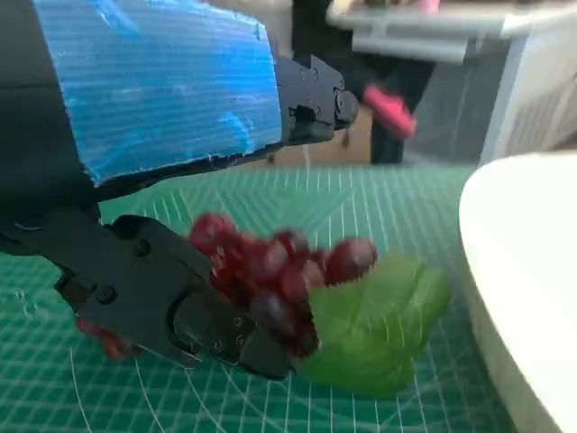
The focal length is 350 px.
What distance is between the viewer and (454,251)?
0.782ft

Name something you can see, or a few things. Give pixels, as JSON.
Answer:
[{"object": "grapes", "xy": [275, 271]}]

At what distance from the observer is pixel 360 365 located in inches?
5.29

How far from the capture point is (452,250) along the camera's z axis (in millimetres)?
239

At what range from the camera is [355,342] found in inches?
5.08
